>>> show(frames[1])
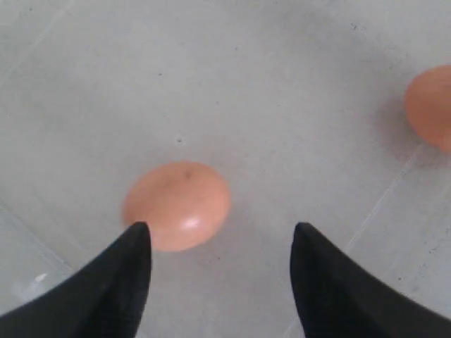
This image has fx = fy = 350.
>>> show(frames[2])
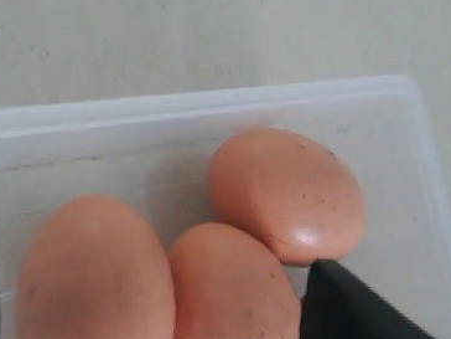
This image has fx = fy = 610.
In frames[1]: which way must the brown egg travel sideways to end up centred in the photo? Left
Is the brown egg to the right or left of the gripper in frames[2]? Left
